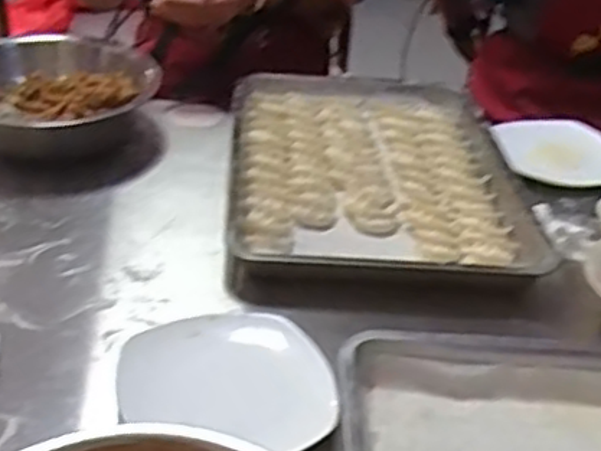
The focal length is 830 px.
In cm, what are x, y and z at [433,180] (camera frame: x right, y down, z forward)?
(16.0, -5.4, 101.5)

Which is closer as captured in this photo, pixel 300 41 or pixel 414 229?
pixel 414 229

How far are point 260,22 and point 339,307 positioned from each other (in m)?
0.61

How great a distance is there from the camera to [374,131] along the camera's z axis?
1121 mm

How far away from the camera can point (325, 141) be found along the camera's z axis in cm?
108.0

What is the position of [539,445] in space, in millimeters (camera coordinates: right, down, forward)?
(193, 179, 679)

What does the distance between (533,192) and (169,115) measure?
49.5cm

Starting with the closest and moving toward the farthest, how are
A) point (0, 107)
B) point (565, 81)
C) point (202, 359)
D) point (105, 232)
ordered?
point (202, 359)
point (105, 232)
point (0, 107)
point (565, 81)

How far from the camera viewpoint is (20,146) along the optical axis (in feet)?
3.22

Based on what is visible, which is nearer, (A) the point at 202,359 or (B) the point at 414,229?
(A) the point at 202,359

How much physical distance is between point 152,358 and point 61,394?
0.269ft

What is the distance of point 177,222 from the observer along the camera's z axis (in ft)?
3.00

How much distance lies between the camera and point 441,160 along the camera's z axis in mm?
1063

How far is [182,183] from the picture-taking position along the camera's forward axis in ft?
3.28

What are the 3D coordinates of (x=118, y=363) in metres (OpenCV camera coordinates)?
(-0.157, 0.120, 0.708)

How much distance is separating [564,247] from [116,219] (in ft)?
1.61

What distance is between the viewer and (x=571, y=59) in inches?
51.25

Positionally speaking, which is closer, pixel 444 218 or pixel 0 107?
pixel 444 218

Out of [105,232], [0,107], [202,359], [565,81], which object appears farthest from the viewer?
[565,81]

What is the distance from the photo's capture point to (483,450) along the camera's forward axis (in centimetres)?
67.2

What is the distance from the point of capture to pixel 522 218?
93.6 centimetres

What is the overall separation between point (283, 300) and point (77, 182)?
347 mm

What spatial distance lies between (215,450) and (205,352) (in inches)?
6.30
